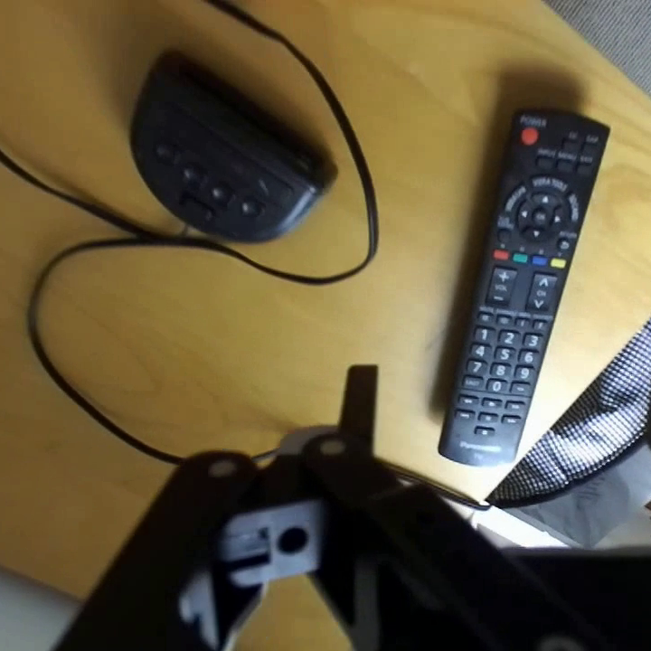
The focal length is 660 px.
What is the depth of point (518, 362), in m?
0.386
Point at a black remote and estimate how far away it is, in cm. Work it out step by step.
Pixel: (523, 298)
Endpoints: (476, 467), (564, 112)
Apparent size = √((564 − 476)² + (467 − 112)²) = 366 px
Real size ≈ 21.3 cm
Depth = focal length × real size ÷ apparent size = 660 × 21.3 ÷ 366 = 38.4 cm
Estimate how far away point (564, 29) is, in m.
0.336
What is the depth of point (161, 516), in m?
0.101
